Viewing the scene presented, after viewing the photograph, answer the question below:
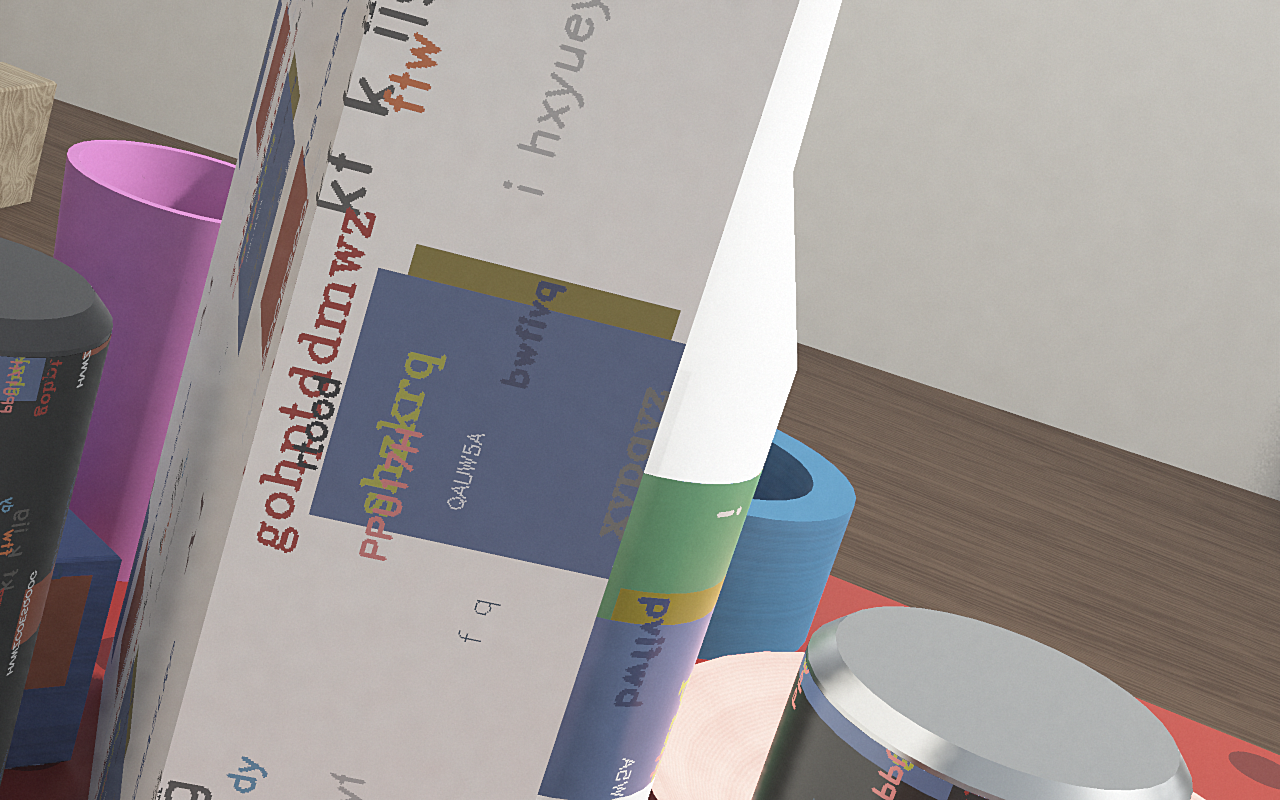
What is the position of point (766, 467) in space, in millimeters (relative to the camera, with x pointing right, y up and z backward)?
(42, -22, -715)

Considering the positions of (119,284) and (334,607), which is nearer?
(334,607)

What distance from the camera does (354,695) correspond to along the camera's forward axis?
0.319 meters

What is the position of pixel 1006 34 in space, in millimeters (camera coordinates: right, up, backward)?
(657, 655, -3895)

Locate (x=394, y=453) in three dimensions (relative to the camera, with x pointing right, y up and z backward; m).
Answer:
(-0.035, -0.008, -0.307)

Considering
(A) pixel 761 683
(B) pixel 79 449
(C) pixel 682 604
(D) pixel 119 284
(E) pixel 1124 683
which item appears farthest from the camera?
(E) pixel 1124 683

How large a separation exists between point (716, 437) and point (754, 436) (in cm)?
1.1

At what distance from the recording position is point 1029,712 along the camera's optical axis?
15.42 inches

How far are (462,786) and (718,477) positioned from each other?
0.425ft

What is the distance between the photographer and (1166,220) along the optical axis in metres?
3.958

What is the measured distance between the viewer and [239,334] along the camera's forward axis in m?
0.369

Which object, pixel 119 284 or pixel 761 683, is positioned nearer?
pixel 119 284

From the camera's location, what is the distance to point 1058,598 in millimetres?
3157

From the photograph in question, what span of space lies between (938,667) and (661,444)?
7.3cm

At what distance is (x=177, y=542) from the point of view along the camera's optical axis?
396mm

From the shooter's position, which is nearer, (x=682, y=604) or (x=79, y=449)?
(x=79, y=449)

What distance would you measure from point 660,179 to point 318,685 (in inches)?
3.52

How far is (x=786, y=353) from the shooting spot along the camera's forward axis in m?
0.445

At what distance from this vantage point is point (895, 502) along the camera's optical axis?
3348 millimetres

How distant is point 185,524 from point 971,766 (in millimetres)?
144

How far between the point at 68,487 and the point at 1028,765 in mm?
172

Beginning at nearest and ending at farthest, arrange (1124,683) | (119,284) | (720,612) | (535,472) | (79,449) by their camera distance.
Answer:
(535,472) → (79,449) → (119,284) → (720,612) → (1124,683)

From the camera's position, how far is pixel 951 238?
400.5 cm
